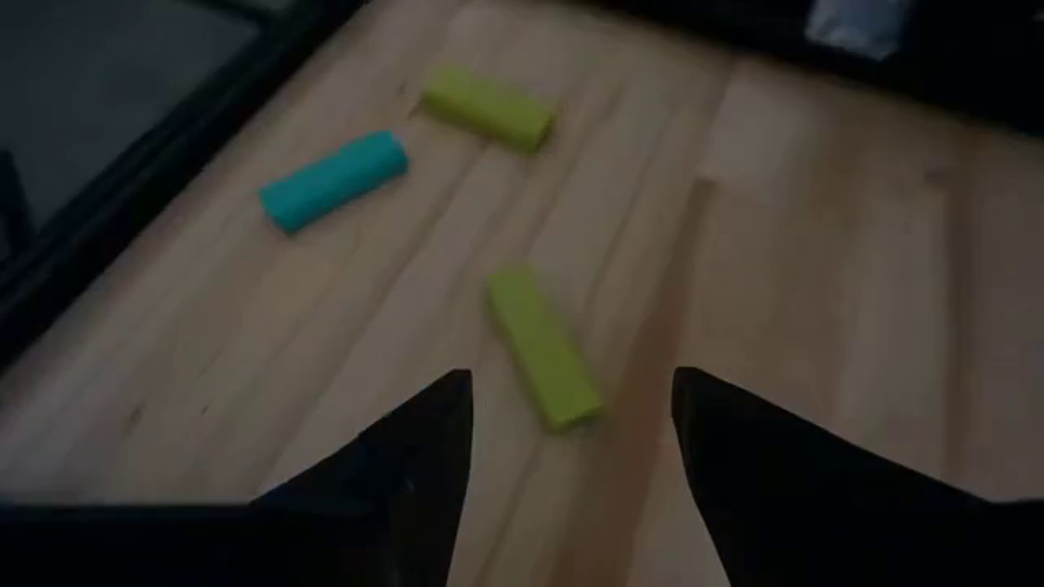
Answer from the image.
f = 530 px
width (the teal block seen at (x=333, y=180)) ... 0.028 m
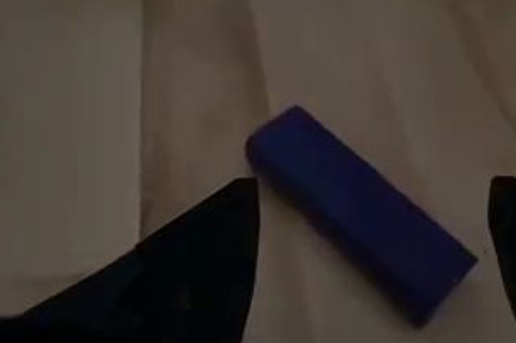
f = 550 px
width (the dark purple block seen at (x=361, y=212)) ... 0.026 m
